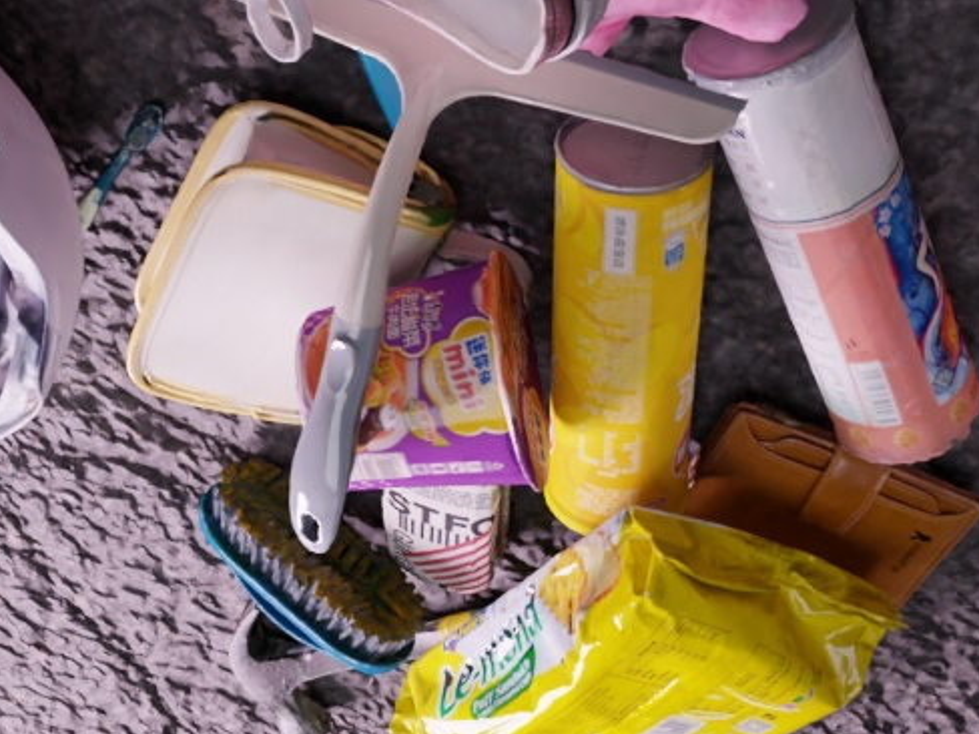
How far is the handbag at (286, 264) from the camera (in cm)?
89.7
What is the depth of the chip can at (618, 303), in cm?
85.4
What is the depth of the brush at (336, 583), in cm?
100.8
